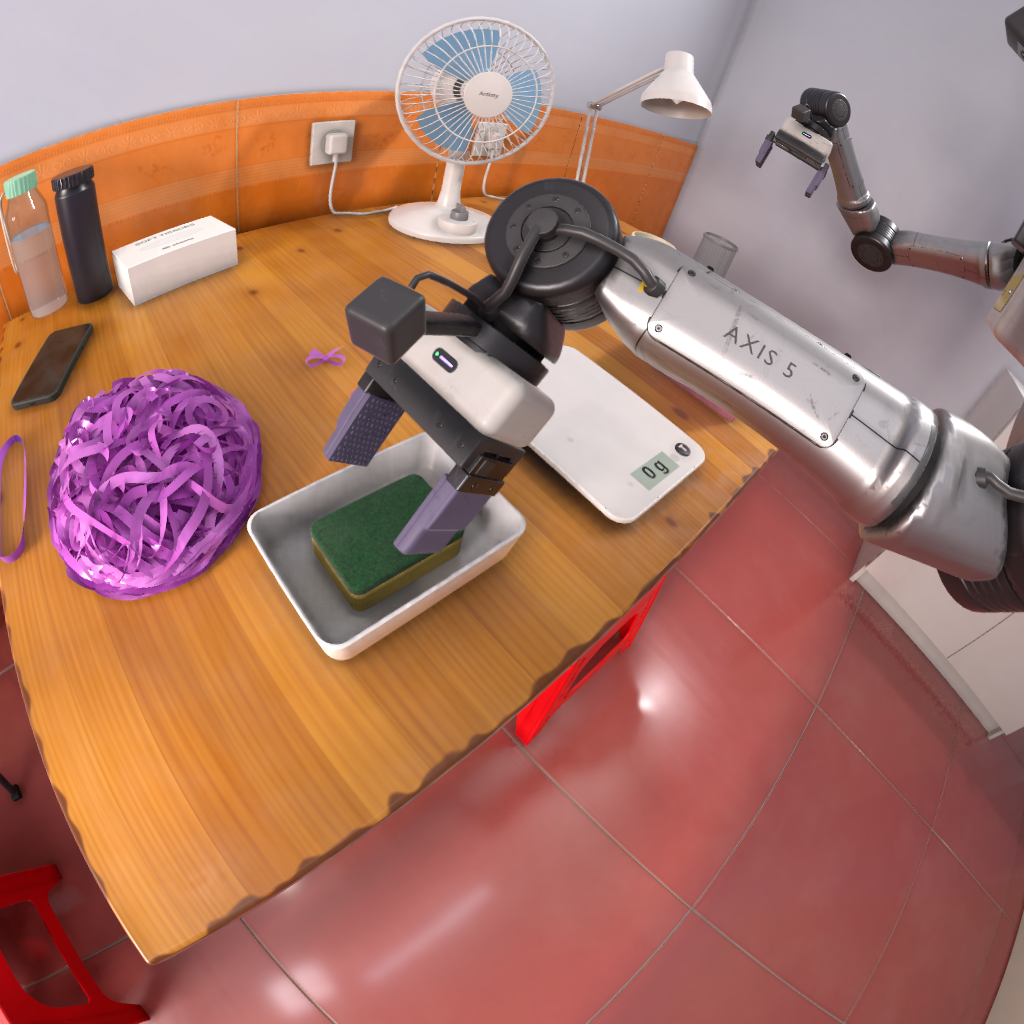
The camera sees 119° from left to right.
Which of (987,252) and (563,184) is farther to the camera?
(987,252)

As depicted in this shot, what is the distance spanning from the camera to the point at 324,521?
32.2 centimetres

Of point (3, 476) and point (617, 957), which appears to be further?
point (617, 957)

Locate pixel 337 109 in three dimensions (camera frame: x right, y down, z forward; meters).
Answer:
(-0.304, -0.700, 0.619)

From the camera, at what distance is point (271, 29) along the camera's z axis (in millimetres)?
429

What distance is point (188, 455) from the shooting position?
12.36 inches

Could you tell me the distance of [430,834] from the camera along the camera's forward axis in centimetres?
70.8

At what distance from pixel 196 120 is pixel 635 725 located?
133.4cm

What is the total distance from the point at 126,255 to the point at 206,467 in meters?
0.463

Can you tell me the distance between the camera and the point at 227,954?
1.555 feet

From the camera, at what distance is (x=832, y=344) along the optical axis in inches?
54.70

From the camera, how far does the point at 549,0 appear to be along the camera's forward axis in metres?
0.642

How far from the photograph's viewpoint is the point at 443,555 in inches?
13.66

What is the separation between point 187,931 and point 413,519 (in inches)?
11.42

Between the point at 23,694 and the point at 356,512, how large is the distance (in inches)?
11.74

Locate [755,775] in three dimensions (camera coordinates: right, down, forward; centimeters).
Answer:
(53.0, 57.3, 87.7)

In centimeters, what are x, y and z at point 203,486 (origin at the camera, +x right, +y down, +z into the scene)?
(-22.2, -1.8, 30.7)

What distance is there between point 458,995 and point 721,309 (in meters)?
0.962

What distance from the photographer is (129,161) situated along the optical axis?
0.440 m

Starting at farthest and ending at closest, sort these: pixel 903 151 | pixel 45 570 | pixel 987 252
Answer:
1. pixel 903 151
2. pixel 987 252
3. pixel 45 570

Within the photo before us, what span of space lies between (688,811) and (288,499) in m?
0.925

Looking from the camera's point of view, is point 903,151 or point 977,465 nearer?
point 977,465

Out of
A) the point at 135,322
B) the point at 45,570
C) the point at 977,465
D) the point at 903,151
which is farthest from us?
the point at 903,151
